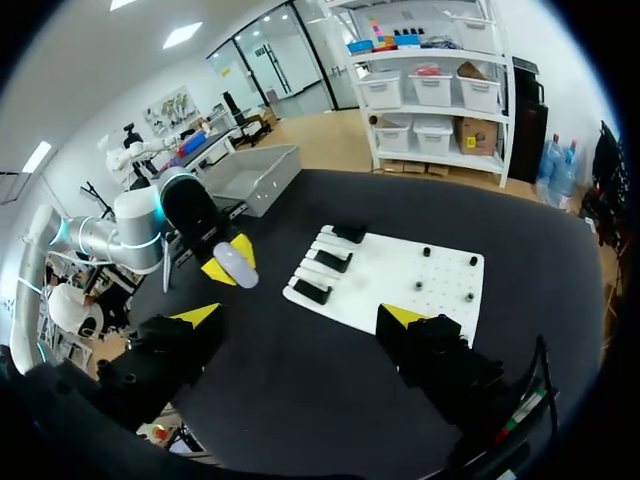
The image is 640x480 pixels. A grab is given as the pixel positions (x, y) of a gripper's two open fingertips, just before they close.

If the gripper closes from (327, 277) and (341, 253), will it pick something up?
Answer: Yes

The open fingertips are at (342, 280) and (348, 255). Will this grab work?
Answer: Yes

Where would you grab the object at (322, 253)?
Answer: [[329, 275], [340, 254]]

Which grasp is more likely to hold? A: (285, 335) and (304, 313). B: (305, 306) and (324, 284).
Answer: B

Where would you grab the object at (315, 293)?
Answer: [[308, 307], [322, 284]]

